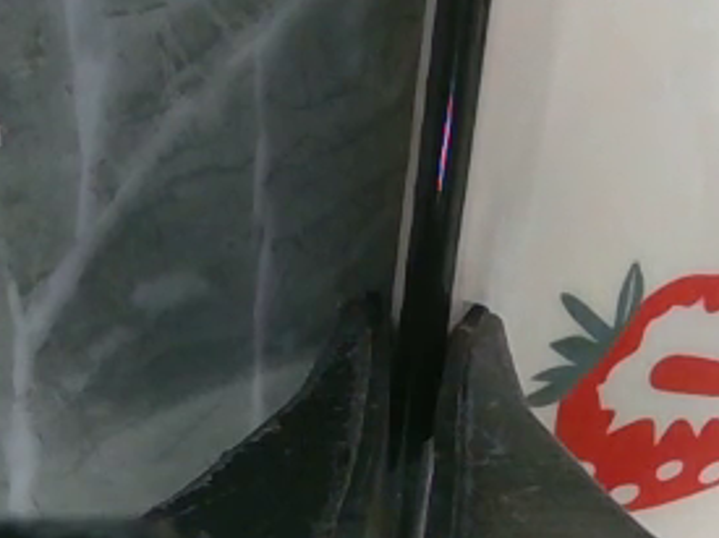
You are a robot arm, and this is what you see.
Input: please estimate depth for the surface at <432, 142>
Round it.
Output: Roughly 13 centimeters.
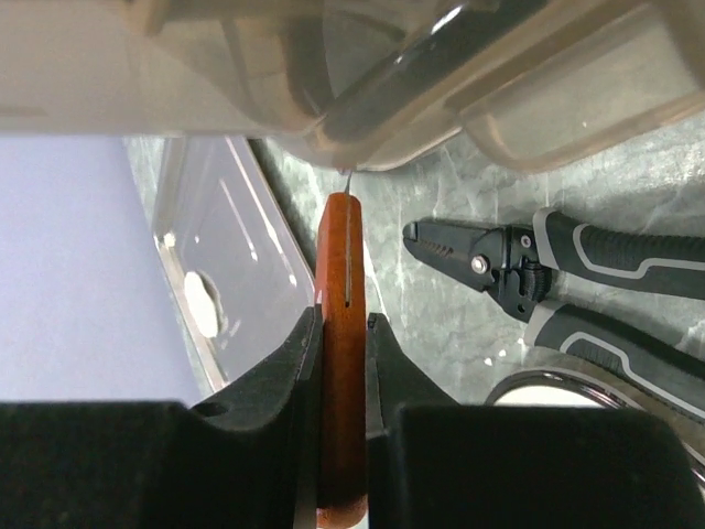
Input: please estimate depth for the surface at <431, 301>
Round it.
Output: Roughly 24 centimeters.
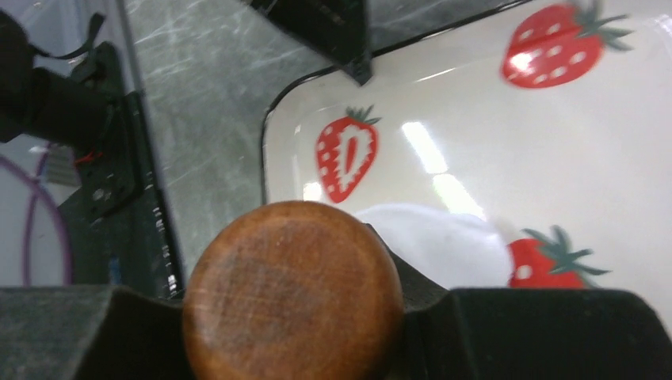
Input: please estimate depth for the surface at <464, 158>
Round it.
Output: Roughly 20 centimeters.
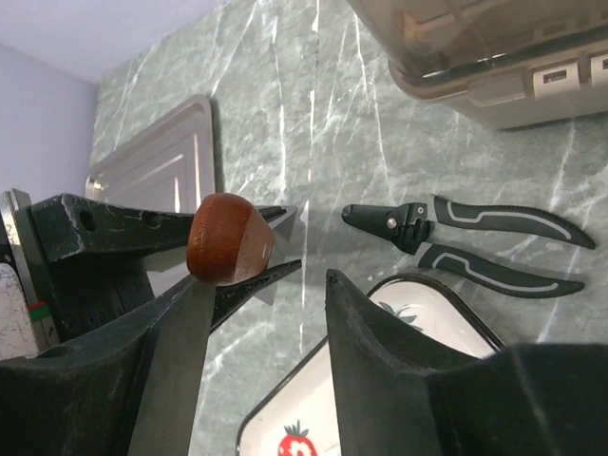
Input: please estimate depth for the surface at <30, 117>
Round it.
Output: Roughly 68 centimeters.
